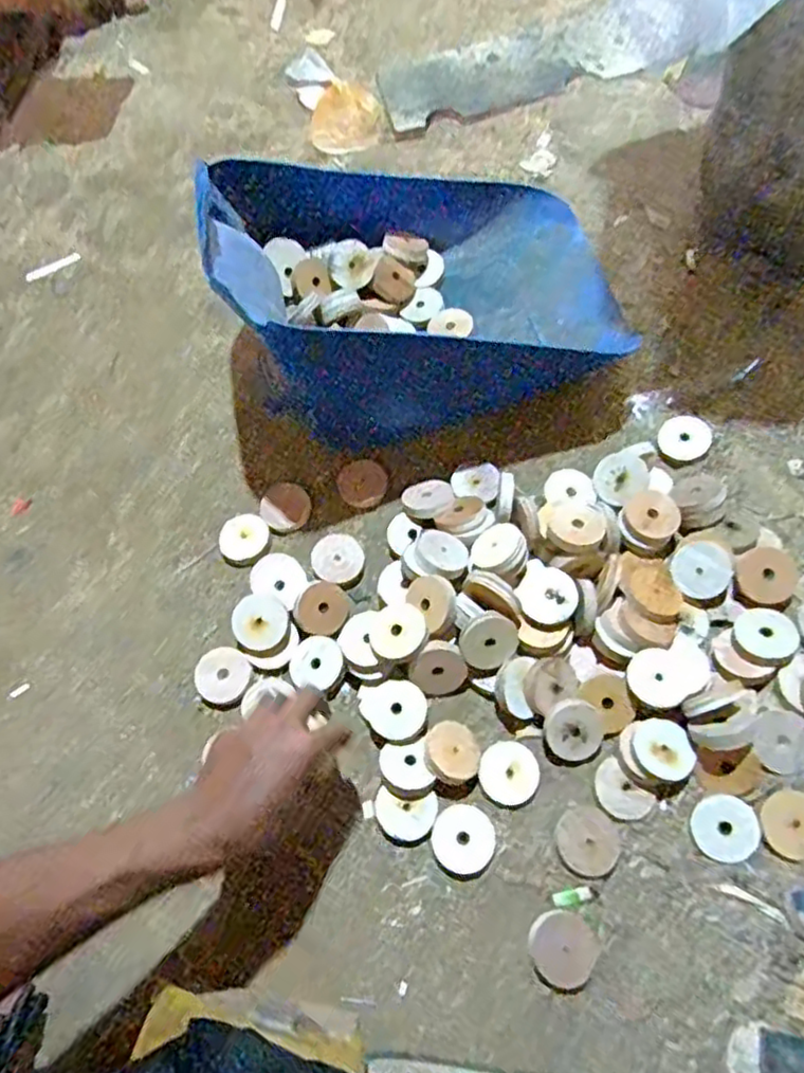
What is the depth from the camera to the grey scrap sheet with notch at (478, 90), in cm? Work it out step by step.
Opposite edges: (383, 106), (568, 59)
Physical size across the line of sight ≈ 26.5 cm
Size in pixels = √((568 - 383)² + (106 - 59)²) = 191 px
Focal length ≈ 700 px
Depth = focal length × physical size / size in pixels = 700 × 26.5 / 191 = 97.1 cm
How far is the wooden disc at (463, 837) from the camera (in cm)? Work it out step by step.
Opposite edges: (463, 803), (463, 879)
Physical size across the line of sight ≈ 6.2 cm
Size in pixels = 879 - 803 = 76 px
Depth = focal length × physical size / size in pixels = 700 × 6.2 / 76 = 57.1 cm
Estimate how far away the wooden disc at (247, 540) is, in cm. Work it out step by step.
Opposite edges: (244, 514), (244, 566)
Physical size across the line of sight ≈ 5.4 cm
Size in pixels = 566 - 514 = 52 px
Depth = focal length × physical size / size in pixels = 700 × 5.4 / 52 = 72.7 cm
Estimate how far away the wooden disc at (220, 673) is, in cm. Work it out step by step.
Opposite edges: (224, 646), (224, 708)
Physical size across the line of sight ≈ 5.8 cm
Size in pixels = 708 - 646 = 62 px
Depth = focal length × physical size / size in pixels = 700 × 5.8 / 62 = 65.5 cm
